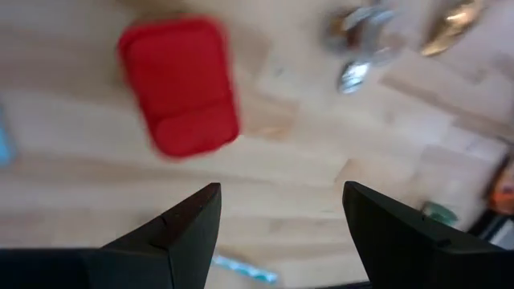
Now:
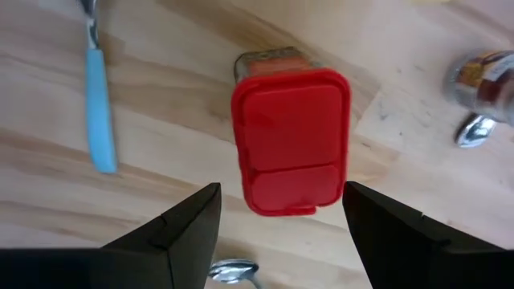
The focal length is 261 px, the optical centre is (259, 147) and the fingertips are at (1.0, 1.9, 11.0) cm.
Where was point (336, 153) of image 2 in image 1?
[223, 88]
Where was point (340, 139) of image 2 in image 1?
[223, 75]
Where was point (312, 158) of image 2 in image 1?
[205, 97]
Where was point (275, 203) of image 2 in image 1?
[183, 147]
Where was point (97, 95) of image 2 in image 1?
out of view
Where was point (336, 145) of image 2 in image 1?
[221, 82]
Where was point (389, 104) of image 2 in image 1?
[282, 60]
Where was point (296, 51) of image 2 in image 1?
[183, 13]
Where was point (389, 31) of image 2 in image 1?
out of view
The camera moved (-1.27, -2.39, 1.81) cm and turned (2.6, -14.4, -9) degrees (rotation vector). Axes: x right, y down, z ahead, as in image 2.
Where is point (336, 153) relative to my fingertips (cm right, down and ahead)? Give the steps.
In image 1: (223, 88)
Lens distortion: small
Corrected for the turn = (223, 88) rotated by (-2.6, 14.4, 9) degrees = (297, 101)
Shift in y = 101 - 153 = -52 px
Pixels from centre = 101 - 147 = -46 px
Depth = (focal length * move down - pixels from centre * move ahead) / shift = (261 * (-2.39) - (-46) * 1.81) / (-52) = (-623.79 - (-83.26)) / (-52) = -540.53 / (-52) = 10.4 cm
Right of the camera = (x - centre x) * depth / focal length = (336 - 259) * 10.4 / 261 = 3.1 cm
Down from the camera = (y - centre y) * depth / focal length = (153 - 147) * 10.4 / 261 = 0.2 cm
Offset = (right, down, depth) - fingertips = (3.1, 0.2, 10.4) - (1.0, 1.9, 11.0) = (2.1, -1.7, -0.6) cm
Between the fingers? maybe
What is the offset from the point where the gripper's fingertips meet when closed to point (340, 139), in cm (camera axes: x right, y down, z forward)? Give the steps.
In image 1: (223, 75)
Lens distortion: small
Corrected for the turn = (223, 75) rotated by (-2.6, 14.4, 9) degrees = (299, 88)
Shift in y = 88 - 139 = -51 px
Pixels from centre = 88 - 147 = -59 px
Depth = (focal length * move down - pixels from centre * move ahead) / shift = (261 * (-2.39) - (-59) * 1.81) / (-51) = (-623.79 - (-106.79)) / (-51) = -517 / (-51) = 10.1 cm
Right of the camera = (x - centre x) * depth / focal length = (340 - 259) * 10.1 / 261 = 3.1 cm
Down from the camera = (y - centre y) * depth / focal length = (139 - 147) * 10.1 / 261 = -0.3 cm
Offset = (right, down, depth) - fingertips = (3.1, -0.3, 10.1) - (1.0, 1.9, 11.0) = (2.1, -2.2, -0.9) cm
Between the fingers? no
